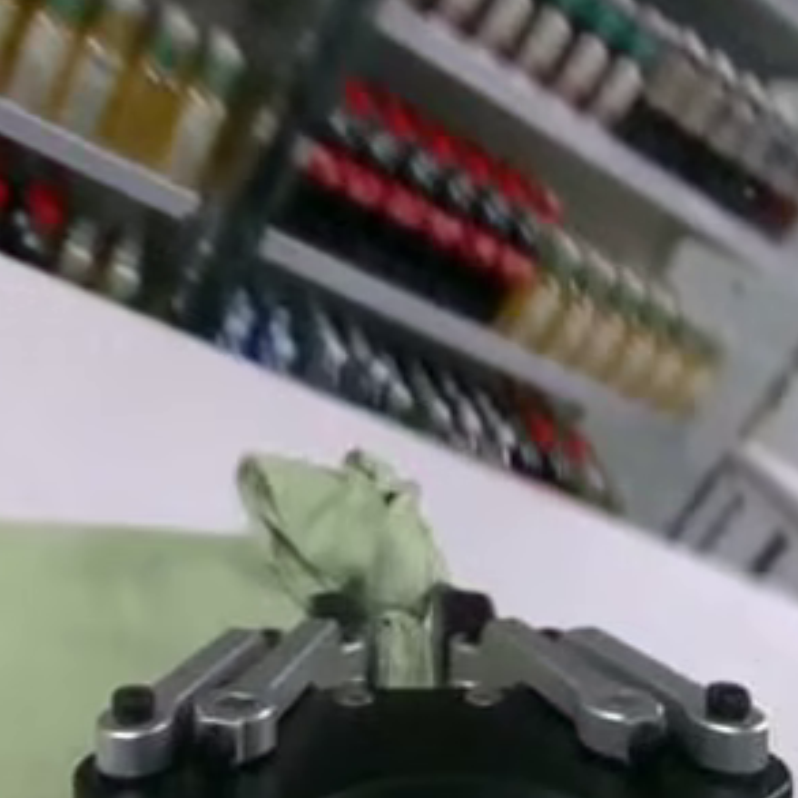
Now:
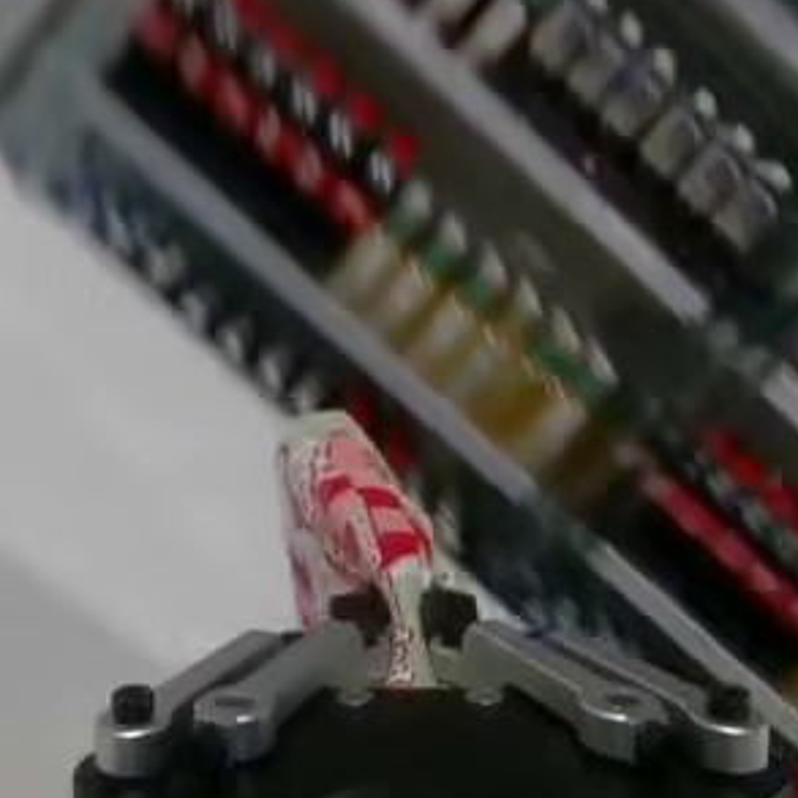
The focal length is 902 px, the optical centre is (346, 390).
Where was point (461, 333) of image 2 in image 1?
[60, 52]
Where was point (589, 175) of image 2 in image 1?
out of view
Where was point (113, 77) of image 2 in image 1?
out of view
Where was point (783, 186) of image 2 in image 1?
out of view
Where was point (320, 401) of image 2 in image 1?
out of view
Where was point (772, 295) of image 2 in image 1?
out of view
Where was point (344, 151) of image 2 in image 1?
out of view
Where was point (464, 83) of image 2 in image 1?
out of view
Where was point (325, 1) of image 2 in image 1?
out of view
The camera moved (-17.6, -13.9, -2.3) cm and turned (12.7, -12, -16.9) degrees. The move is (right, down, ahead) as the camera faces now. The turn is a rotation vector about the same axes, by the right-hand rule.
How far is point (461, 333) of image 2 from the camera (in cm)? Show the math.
Same point in image 1: (60, 52)
Lens distortion: small
Corrected for the turn = (60, 52) rotated by (-12.7, 12, 16.9) degrees = (338, 236)
Disparity in x = 338 − 461 = -123 px
Pixels from centre = 338 − 346 = -8 px
Depth = (focal length × move right − pixels from centre × move ahead) ÷ disparity = (902 × (-17.6) − (-8) × (-2.3)) ÷ (-123) = (-15875.2 − 18.4) ÷ (-123) = -15893.6 ÷ (-123) = 129.2 cm
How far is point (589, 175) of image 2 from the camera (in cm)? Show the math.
Same point in image 1: out of view, so can't triangulate
Depth by eye ≈ 126.8 cm
